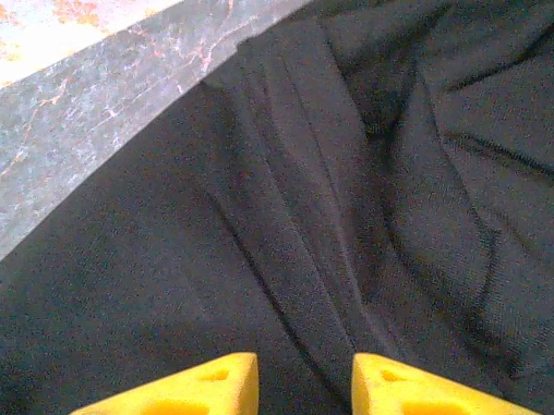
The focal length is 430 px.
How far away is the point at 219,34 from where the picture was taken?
0.43m

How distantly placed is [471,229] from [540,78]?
0.07 meters

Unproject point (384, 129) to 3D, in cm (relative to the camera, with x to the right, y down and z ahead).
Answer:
(5.5, -4.0, 21.4)

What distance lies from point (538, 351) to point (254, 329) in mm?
115

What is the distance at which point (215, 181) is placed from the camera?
21.1 centimetres

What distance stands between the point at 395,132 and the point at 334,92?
0.04m

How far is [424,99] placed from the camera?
7.81 inches

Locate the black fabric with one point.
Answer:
(312, 249)

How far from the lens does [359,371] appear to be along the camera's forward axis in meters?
0.08

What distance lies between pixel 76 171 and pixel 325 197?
41.9cm

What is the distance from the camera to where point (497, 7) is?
7.57 inches

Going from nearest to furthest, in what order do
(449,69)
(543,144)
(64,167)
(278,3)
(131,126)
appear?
1. (543,144)
2. (449,69)
3. (278,3)
4. (131,126)
5. (64,167)

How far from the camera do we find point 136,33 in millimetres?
497

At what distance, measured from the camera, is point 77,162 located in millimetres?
515

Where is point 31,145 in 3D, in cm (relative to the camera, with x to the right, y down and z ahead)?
(-31.7, -8.0, 57.1)

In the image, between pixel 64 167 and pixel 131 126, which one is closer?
pixel 131 126

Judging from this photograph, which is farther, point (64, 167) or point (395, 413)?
point (64, 167)

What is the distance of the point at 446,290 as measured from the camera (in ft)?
0.58
